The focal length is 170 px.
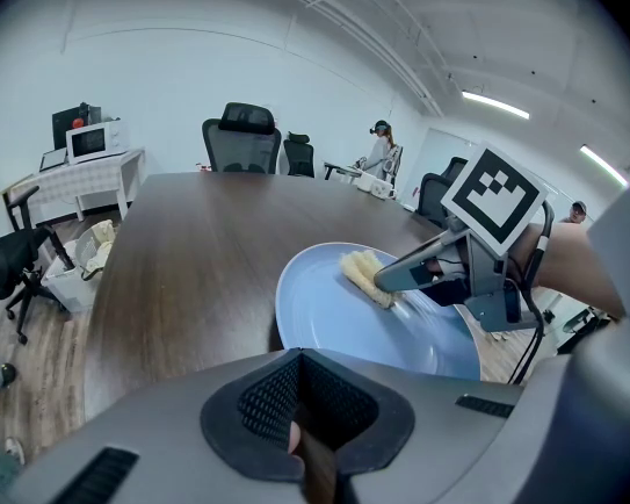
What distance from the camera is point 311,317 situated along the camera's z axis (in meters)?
0.171

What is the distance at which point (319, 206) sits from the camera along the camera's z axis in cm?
51.6

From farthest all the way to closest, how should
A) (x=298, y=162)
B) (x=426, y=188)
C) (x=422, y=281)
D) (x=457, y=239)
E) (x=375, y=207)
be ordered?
(x=298, y=162)
(x=426, y=188)
(x=375, y=207)
(x=422, y=281)
(x=457, y=239)

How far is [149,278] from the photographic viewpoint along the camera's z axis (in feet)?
0.492

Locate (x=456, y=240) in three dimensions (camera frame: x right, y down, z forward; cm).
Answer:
(12.7, -1.2, 13.7)

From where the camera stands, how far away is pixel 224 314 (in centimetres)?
15.1

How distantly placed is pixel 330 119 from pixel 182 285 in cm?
382.7

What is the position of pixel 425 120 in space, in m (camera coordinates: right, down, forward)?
(3.482, -4.136, 4.389)

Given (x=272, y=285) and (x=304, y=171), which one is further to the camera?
(x=304, y=171)

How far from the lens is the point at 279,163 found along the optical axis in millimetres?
2955

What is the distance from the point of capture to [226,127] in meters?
0.922

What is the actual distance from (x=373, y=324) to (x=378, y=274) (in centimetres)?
6.4

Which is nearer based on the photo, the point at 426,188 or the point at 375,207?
the point at 375,207

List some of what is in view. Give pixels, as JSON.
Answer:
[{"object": "black cable", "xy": [537, 329]}]

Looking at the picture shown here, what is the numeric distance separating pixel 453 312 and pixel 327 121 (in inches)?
147.88

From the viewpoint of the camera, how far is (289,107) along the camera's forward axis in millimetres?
2469

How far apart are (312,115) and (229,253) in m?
3.523

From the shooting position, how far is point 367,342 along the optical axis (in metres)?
0.167
